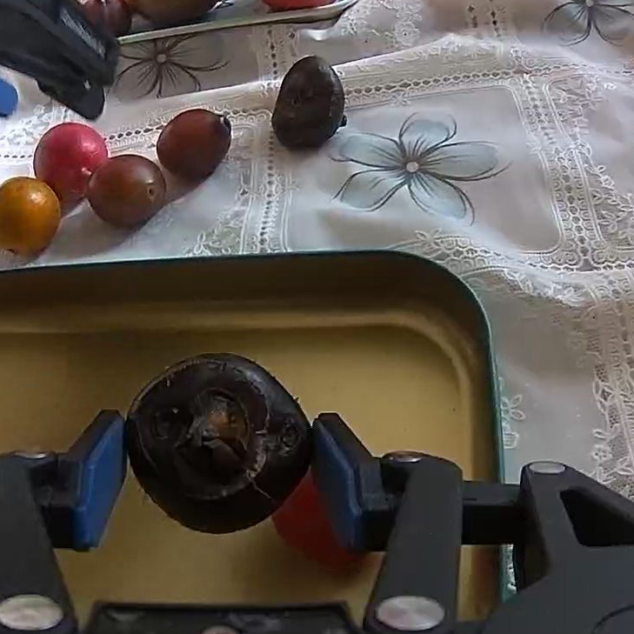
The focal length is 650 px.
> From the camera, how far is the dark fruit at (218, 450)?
Depth: 4.7 inches.
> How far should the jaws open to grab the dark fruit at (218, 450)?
I'd say 1.4 inches.
